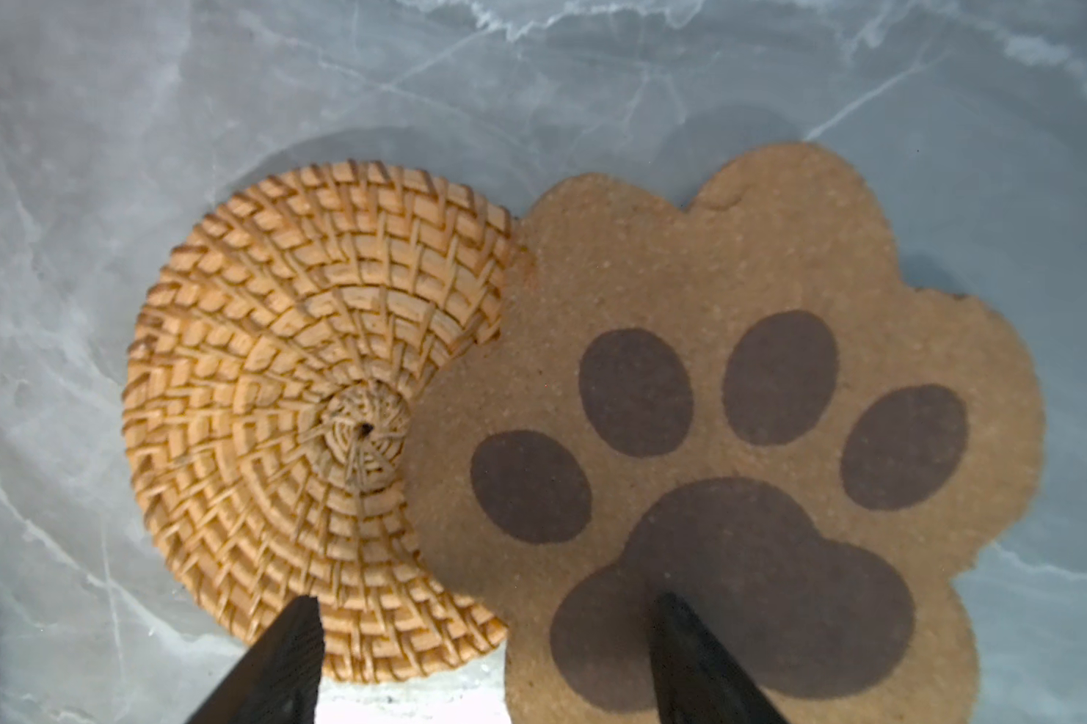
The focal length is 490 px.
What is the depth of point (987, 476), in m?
0.09
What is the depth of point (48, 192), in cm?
12.4
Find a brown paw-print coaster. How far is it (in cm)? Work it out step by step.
Pixel: (737, 425)
Edges: (404, 468), (1039, 468)
Size in the image = 1039 - 404 = 635 px
True size ≈ 12.1 cm
Depth = focal length · true size / size in the image = 490 · 12.1 / 635 = 9.3 cm
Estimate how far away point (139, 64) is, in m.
0.12
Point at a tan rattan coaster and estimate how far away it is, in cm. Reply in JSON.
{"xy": [326, 290], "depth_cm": 10.9}
